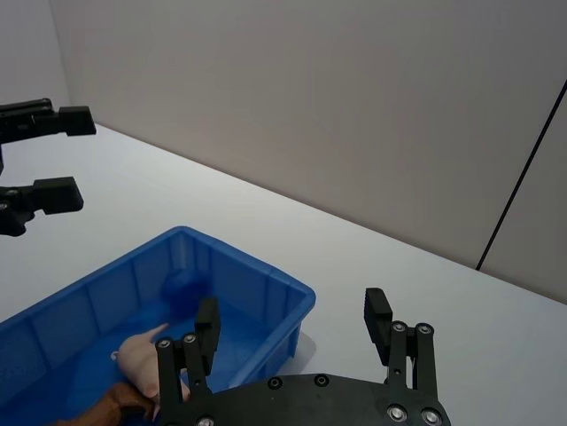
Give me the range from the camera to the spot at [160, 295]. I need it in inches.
Close to 15.1 in.

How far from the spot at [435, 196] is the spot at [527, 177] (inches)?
The distance is about 4.2 in.

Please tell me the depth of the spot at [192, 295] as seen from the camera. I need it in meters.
Around 0.387 m.

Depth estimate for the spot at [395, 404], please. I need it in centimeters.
11.0 cm, roughly.

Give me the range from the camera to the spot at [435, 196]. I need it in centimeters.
The camera is 47.2 cm from the spot at [435, 196].

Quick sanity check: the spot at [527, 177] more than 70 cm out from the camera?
Nope

